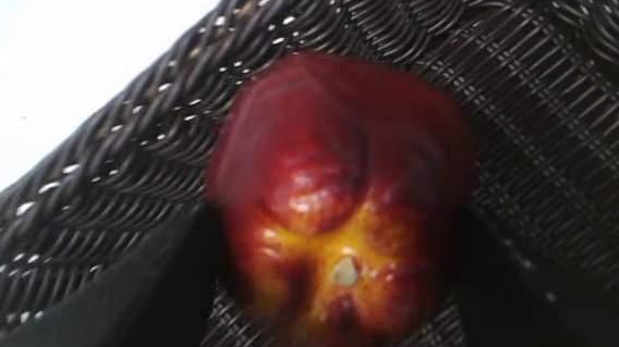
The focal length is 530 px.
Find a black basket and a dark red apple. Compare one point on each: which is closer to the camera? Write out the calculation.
Black basket: at (193, 63), depth: about 15.6 cm
Dark red apple: at (339, 203), depth: about 10.7 cm
Compare the depths: 10.7 < 15.6
Closer: dark red apple
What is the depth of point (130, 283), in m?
0.085
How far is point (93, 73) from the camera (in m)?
0.267
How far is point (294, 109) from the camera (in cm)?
11.7
